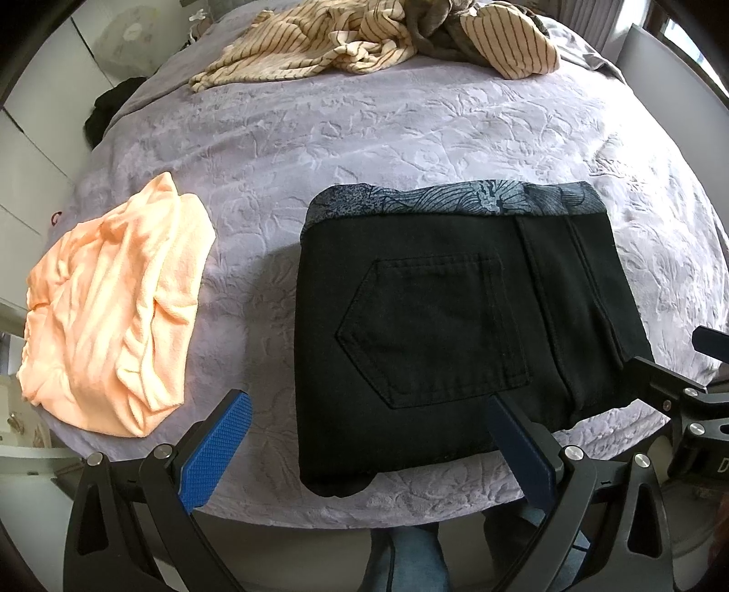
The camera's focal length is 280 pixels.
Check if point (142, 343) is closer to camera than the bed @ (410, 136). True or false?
true

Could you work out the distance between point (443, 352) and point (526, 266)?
Straight line: 93 millimetres.

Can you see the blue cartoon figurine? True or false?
false

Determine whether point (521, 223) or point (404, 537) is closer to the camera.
Point (521, 223) is closer.

